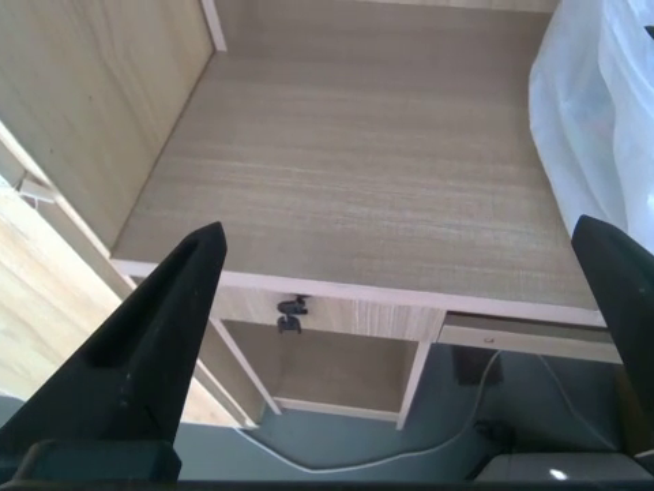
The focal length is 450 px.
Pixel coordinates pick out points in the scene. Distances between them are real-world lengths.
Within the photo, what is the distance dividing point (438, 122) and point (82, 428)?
0.49m

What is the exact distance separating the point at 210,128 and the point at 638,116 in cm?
40.5

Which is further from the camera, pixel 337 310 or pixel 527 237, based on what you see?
pixel 337 310

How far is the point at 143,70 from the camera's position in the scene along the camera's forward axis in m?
0.45

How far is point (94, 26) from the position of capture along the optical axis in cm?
37.5

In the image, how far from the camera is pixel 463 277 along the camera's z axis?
0.39m

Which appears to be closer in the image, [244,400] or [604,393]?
[244,400]

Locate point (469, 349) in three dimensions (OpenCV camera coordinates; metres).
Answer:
(0.340, 0.252, 1.068)

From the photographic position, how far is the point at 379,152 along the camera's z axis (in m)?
0.48

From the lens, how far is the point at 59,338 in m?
0.58

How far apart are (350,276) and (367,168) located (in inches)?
5.15

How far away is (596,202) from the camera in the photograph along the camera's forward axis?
0.37 meters

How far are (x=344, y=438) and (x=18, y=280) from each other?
730 mm

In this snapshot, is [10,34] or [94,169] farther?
[94,169]

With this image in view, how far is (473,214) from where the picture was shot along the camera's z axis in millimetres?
429

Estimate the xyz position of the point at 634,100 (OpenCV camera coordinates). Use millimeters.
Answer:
(225, -107, 321)

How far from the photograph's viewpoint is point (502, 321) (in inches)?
18.41

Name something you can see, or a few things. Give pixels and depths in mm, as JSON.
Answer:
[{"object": "bag", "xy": [641, 123], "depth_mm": 317}]
